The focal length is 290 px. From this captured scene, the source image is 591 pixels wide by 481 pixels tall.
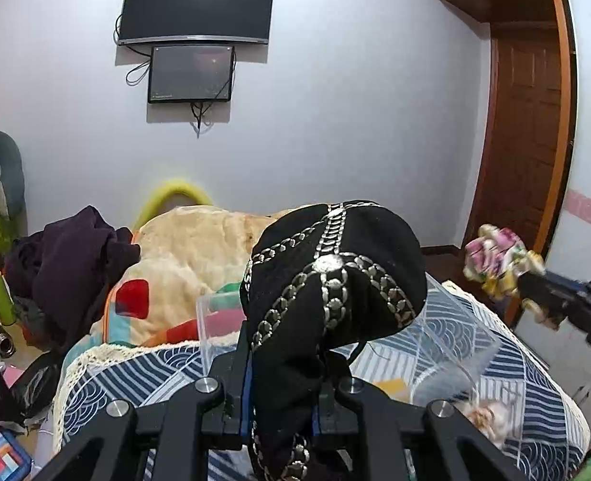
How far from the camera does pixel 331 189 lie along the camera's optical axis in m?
1.730

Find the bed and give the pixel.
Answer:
(533, 405)

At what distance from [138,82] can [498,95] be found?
2416 millimetres

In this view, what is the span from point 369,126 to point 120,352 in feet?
5.620

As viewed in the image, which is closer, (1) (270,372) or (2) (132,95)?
(1) (270,372)

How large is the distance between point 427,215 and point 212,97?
1.703 m

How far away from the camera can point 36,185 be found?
1088 millimetres

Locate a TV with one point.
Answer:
(196, 5)

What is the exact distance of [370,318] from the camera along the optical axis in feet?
0.282

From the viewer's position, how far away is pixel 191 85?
1173 mm

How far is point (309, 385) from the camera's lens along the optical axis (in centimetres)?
7.7

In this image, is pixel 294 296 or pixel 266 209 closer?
pixel 294 296

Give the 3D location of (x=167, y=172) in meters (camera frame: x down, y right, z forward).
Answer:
(-0.354, -0.647, 1.366)

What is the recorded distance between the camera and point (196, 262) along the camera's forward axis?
2.182 feet

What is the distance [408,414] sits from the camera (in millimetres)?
68

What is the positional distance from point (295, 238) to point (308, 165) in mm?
1573

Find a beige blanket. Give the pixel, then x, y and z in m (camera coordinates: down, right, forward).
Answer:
[195,251], at (0.026, -0.242, 0.684)

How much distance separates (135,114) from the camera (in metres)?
1.189

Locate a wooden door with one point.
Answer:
[524, 146]

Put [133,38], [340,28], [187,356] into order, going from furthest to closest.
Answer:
[340,28] → [133,38] → [187,356]

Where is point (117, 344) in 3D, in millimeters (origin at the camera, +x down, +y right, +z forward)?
(190, -330, 448)
